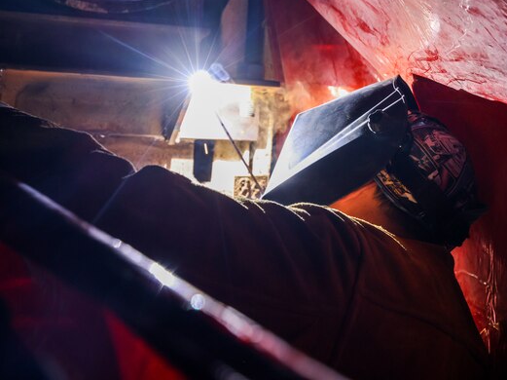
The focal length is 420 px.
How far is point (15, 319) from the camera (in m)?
0.324
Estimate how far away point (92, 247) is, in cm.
26.8
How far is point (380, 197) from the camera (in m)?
0.702
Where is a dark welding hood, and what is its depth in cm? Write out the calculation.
Location: (343, 144)
Edges: (267, 199), (411, 92)
Size in pixels = √((411 - 267)² + (199 - 92)²) = 179 px
True size ≈ 29.0 cm
Distance from the camera = focal length · true size / size in pixels = 420 · 29.0 / 179 = 68.0 cm
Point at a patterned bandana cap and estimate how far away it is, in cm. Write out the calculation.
Location: (433, 180)
Edges: (408, 114), (458, 244)
Size in pixels = √((458 - 408)² + (244 - 114)²) = 139 px
True size ≈ 22.0 cm
Distance from the camera = focal length · true size / size in pixels = 420 · 22.0 / 139 = 66.5 cm
